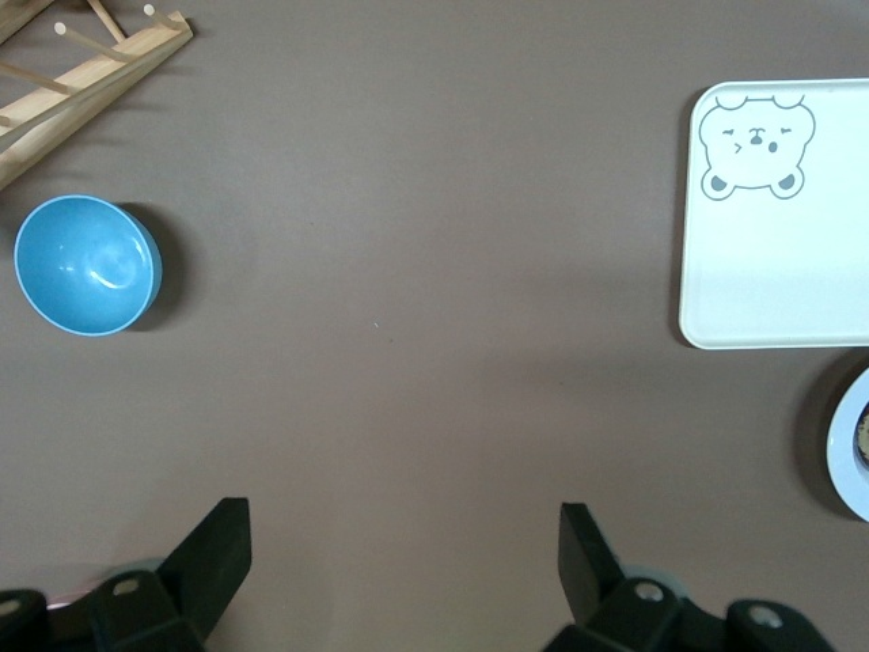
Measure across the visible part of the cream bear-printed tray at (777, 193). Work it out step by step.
Actual span: about 26.7 cm
Edge pixels: (774, 82), (774, 347)
Span in the image = 347 - 82 = 265 px
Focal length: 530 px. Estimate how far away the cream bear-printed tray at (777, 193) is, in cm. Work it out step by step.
Depth = focal length * actual span / span in the image = 530 * 26.7 / 265 = 53.4 cm
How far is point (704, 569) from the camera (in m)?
0.609
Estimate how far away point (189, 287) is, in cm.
55.8
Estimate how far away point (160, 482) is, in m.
0.597
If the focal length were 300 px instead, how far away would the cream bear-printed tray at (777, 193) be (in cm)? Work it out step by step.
Depth = focal length * actual span / span in the image = 300 * 26.7 / 265 = 30.2 cm
